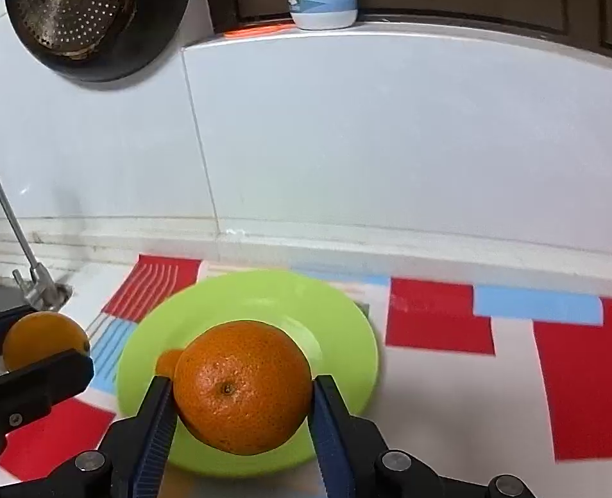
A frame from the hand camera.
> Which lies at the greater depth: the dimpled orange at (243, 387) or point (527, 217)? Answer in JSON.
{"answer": "point (527, 217)"}
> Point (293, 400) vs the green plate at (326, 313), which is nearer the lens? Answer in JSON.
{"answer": "point (293, 400)"}
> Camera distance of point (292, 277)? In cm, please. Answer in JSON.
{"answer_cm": 38.3}
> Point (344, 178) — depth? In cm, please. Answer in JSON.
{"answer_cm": 36.0}
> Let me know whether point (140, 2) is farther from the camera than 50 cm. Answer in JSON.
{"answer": false}
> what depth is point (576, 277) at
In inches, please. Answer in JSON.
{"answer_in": 13.2}
